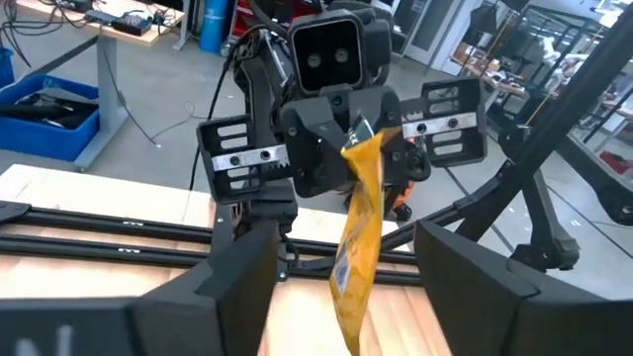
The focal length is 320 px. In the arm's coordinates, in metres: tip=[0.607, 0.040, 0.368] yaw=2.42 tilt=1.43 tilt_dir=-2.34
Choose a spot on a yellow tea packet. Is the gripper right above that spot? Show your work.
Yellow tea packet: at (358, 237)
Where the gripper would land: (348, 236)
Offset right in the image ≈ 0.001 m
Offset up in the image ≈ -0.009 m
Image right, in the arm's axes = (cos(yaw), sin(yaw)) = (cos(2.42), sin(2.42)) = (-0.751, 0.661)
Image up, in the arm's axes = (-sin(yaw), cos(yaw)) = (-0.661, -0.751)
Move = offset right × image right + offset up × image up = 0.001 × (-0.751, 0.661) + (-0.009) × (-0.661, -0.751) = (0.005, 0.007) m
Target = tip + move = (0.607, 0.040) + (0.005, 0.007) = (0.612, 0.047) m
Distance to move = √(0.005² + 0.007²) = 0.009 m
Lined up (within 0.02 m)? 0.009 < 0.02, so yes
